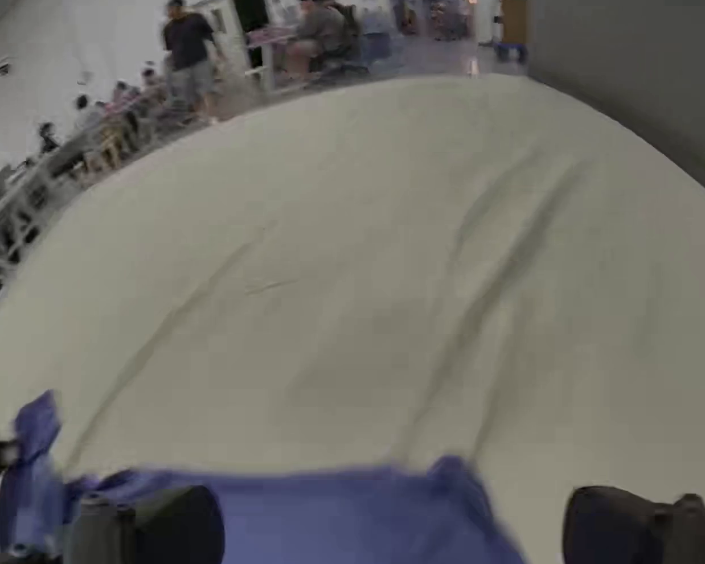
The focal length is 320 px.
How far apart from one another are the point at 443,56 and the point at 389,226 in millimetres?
5929

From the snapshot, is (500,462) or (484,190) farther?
(484,190)

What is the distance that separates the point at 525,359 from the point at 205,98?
553.6 cm

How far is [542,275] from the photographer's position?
264 millimetres

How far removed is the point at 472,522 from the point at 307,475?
10.7cm

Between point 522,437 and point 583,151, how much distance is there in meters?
0.52

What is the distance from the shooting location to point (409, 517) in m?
0.15

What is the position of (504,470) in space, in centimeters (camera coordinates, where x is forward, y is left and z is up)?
(15.9, -9.2, -11.4)

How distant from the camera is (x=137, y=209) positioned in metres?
0.61

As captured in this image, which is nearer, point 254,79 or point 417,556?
point 417,556

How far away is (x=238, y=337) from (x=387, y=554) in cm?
21.4

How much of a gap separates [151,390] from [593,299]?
0.41m

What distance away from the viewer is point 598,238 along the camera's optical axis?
28.7 cm

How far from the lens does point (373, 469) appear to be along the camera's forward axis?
0.18 m

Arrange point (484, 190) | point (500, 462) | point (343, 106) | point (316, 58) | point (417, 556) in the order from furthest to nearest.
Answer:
point (316, 58)
point (343, 106)
point (484, 190)
point (500, 462)
point (417, 556)

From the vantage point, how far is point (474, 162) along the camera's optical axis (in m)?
0.44

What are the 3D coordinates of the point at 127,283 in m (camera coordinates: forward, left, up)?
(0.400, 0.325, 0.011)

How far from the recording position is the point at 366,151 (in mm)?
522

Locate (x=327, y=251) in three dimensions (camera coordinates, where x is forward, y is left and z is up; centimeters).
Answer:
(34.2, 2.7, 3.3)

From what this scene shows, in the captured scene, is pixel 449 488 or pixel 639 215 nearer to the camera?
pixel 449 488

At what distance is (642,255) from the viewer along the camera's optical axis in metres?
0.26

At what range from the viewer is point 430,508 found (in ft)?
0.49

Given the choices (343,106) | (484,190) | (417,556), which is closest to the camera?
(417,556)
